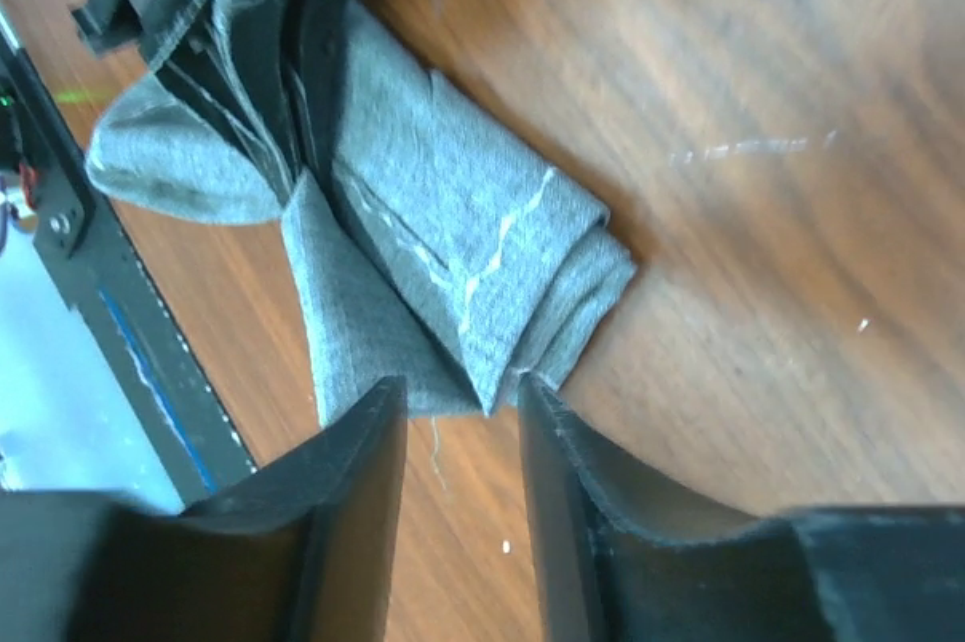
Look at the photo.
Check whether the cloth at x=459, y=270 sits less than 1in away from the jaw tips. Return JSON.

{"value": false}

